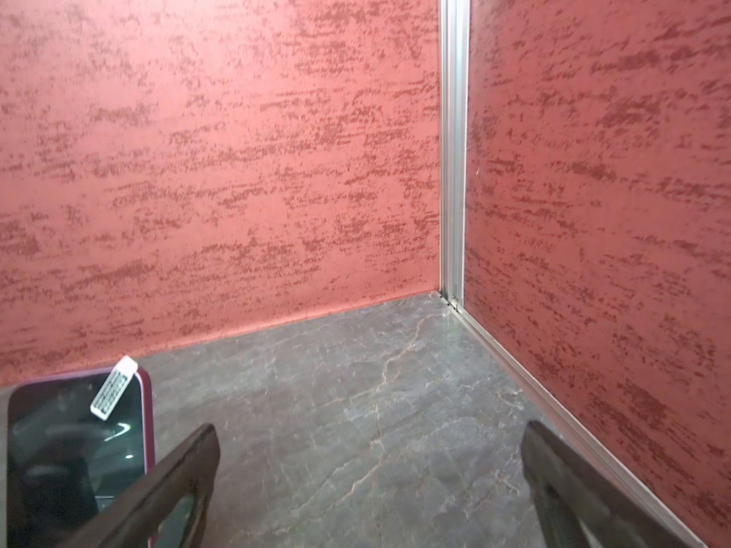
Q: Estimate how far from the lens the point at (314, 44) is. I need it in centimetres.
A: 41.7cm
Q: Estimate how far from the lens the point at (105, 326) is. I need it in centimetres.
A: 48.8cm
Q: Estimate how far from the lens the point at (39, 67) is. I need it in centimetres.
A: 35.8cm
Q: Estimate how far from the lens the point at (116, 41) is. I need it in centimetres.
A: 36.6cm
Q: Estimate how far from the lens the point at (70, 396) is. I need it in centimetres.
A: 16.7cm
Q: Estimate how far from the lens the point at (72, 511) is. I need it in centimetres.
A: 16.1cm
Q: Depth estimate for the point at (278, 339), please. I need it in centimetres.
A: 48.8cm
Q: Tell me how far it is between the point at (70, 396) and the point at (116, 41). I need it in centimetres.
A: 40.8cm
